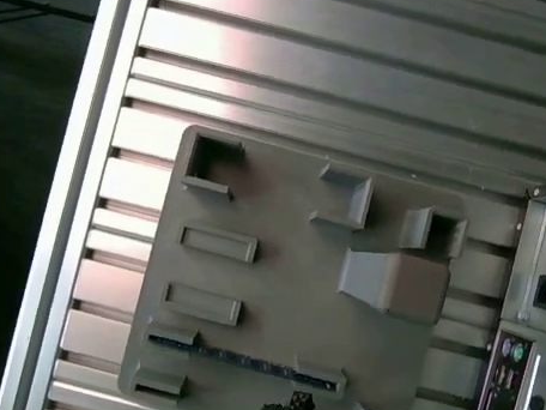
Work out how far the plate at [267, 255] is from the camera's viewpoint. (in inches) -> 13.8
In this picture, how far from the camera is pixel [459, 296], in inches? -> 14.3
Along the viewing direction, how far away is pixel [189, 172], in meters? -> 0.319
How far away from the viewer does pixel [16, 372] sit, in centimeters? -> 34.4
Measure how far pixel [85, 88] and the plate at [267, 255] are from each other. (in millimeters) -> 189
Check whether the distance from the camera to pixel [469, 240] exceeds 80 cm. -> no
